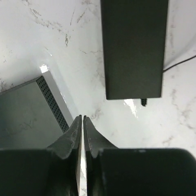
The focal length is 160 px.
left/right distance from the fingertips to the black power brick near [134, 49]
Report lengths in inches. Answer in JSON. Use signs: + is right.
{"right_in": 1.9}
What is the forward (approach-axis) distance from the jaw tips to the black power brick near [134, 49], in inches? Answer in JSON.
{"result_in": 2.0}
